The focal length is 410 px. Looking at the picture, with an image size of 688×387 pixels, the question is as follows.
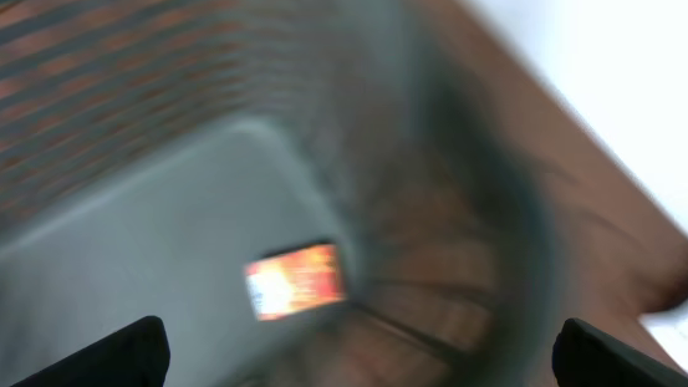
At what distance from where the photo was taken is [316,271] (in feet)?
1.286

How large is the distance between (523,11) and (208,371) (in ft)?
1.667

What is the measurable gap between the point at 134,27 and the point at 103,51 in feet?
0.084

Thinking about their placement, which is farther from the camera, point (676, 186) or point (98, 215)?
point (676, 186)

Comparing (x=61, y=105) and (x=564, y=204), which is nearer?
(x=61, y=105)

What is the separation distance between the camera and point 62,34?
24.2 centimetres

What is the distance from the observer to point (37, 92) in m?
0.261

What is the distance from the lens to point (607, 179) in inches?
20.52

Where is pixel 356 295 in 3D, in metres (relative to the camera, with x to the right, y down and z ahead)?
(0.013, 0.106, 0.419)

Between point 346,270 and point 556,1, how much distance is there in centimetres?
36.2

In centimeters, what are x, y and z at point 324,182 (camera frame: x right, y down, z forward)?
(-2.1, -1.2, 43.2)

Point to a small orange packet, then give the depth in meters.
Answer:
[294, 283], 0.385 meters

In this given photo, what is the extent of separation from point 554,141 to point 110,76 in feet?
1.639

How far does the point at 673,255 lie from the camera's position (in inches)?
20.10

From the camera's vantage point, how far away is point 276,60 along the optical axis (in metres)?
0.371

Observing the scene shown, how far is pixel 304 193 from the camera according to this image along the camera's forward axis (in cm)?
42.5

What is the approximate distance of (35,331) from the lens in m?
0.364

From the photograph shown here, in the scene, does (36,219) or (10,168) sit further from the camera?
(36,219)
